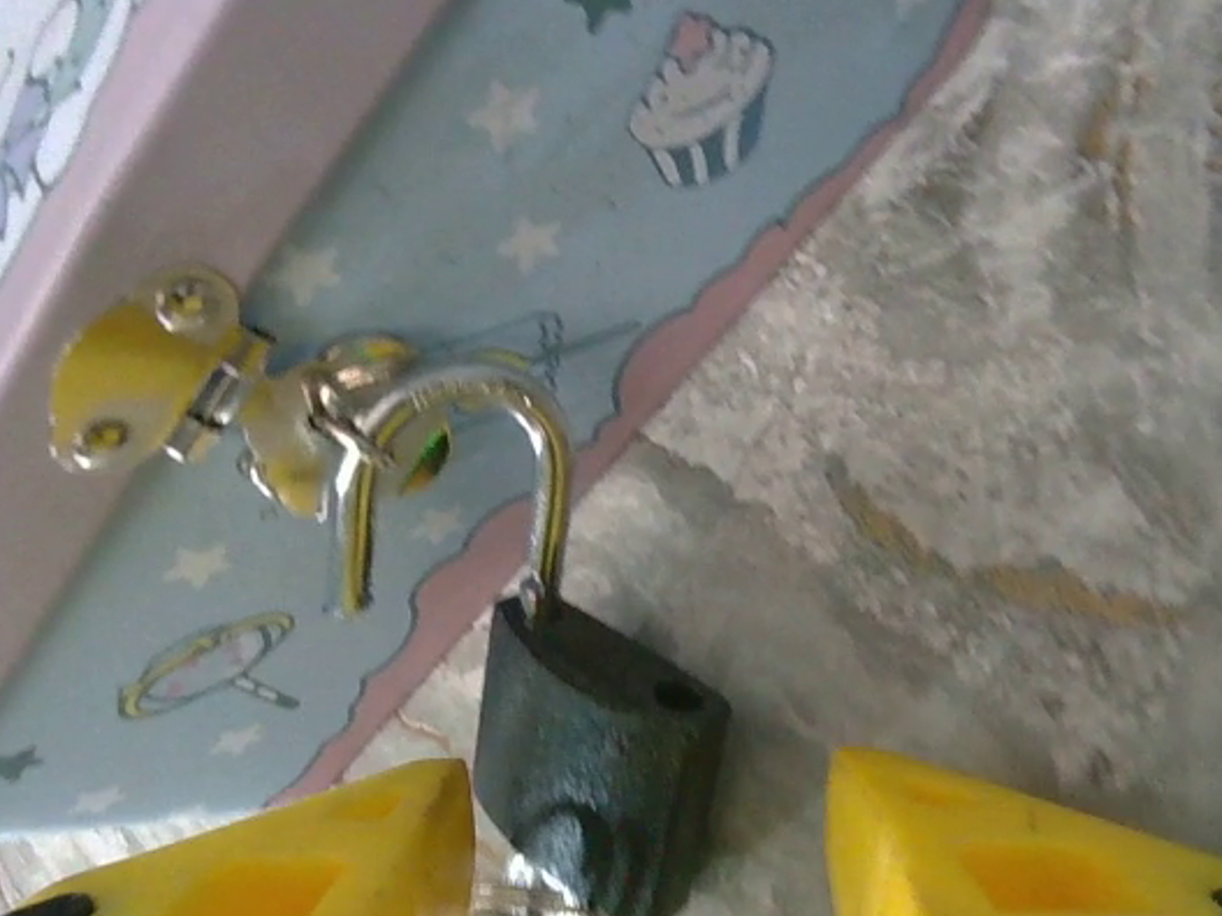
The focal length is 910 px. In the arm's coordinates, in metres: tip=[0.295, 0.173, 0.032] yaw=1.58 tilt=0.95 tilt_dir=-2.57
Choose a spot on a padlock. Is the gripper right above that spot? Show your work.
Padlock: at (594, 759)
Where the gripper would land: (681, 796)
Gap right in the picture ≈ -0.010 m
Gap up in the picture ≈ 0.003 m
Picture right, in the arm's axes = (cos(yaw), sin(yaw)) = (cos(1.58), sin(1.58)) = (-0.009, 1.000)
Picture up, in the arm's axes = (-sin(yaw), cos(yaw)) = (-1.000, -0.009)
Move = gap right · picture right + gap up · picture up = -0.010 · (-0.009, 1.000) + 0.003 · (-1.000, -0.009) = (-0.003, -0.010) m
Goal = tip + move = (0.295, 0.173) + (-0.003, -0.010) = (0.292, 0.163) m
Length of the move = √((-0.003)² + (-0.010)²) = 0.010 m
Lined up (within 0.02 m)? 0.010 < 0.02, so yes
